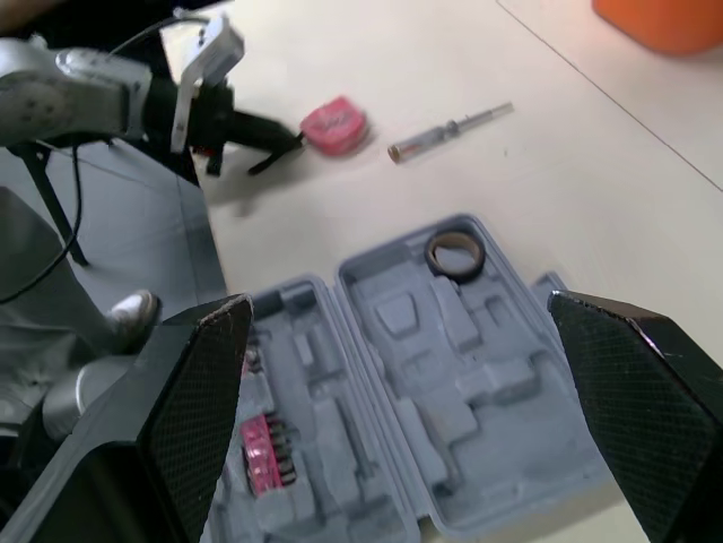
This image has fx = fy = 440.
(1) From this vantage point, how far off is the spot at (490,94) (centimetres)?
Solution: approx. 44.8 cm
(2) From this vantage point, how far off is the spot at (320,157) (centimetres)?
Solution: approx. 43.2 cm
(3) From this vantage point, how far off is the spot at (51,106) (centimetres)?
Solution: approx. 34.2 cm
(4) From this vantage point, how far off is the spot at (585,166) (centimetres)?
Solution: approx. 38.3 cm
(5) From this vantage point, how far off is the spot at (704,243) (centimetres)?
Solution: approx. 33.0 cm
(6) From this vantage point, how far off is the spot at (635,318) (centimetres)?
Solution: approx. 7.5 cm
